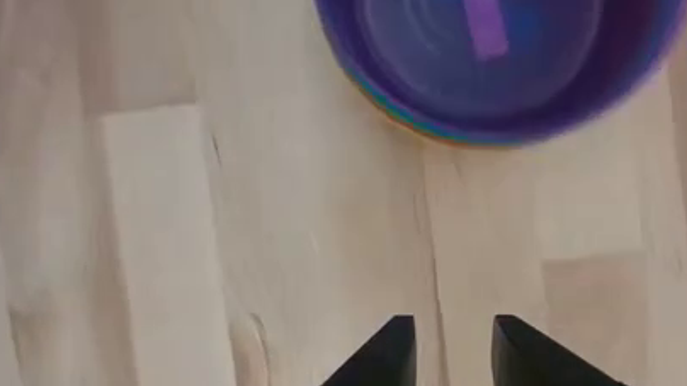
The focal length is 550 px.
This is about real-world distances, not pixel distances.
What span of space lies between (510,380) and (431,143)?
15.7cm

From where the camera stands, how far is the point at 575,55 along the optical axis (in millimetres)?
201

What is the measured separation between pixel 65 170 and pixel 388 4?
0.152 metres

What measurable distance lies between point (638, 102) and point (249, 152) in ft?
0.557

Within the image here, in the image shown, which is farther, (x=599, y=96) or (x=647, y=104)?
(x=647, y=104)

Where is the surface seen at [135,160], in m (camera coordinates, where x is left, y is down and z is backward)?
(0.087, -0.013, -0.246)

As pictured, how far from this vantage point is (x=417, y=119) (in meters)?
0.180

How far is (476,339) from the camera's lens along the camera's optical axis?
0.232m

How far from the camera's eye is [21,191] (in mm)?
250

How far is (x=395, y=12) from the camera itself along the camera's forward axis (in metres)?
0.213

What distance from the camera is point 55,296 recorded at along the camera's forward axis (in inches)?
9.75

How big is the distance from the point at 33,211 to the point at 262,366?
0.384ft

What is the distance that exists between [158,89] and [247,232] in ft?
0.230

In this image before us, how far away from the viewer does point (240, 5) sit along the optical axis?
0.244 meters

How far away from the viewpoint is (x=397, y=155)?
23.7 centimetres

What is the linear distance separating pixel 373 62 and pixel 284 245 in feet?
0.288

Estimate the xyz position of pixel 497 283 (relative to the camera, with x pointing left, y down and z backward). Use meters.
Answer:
(-0.068, 0.039, -0.232)

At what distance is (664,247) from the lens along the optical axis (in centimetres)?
22.7

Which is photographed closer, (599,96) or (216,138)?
(599,96)

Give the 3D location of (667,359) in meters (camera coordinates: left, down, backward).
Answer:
(-0.145, 0.074, -0.225)

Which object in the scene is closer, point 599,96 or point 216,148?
point 599,96
